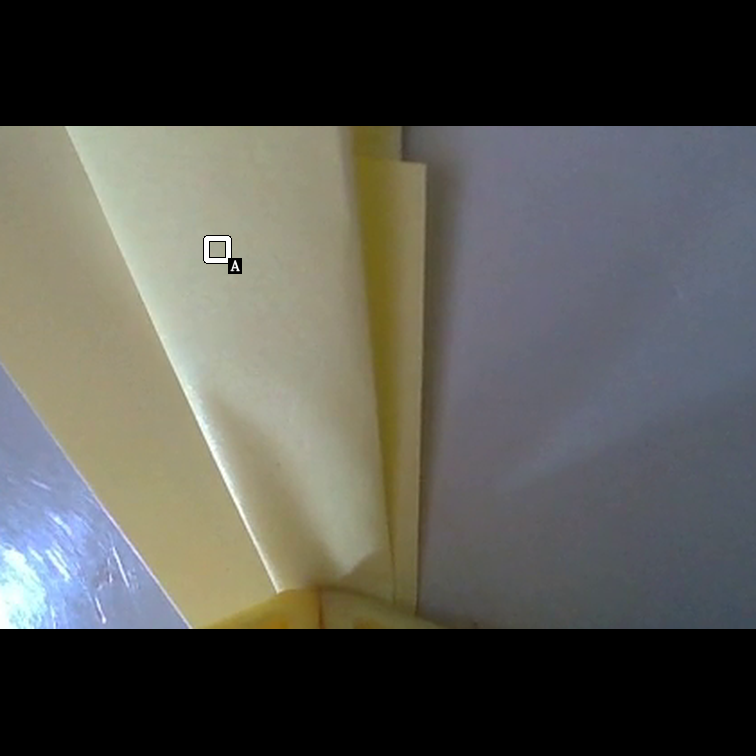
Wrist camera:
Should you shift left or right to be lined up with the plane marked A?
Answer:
left
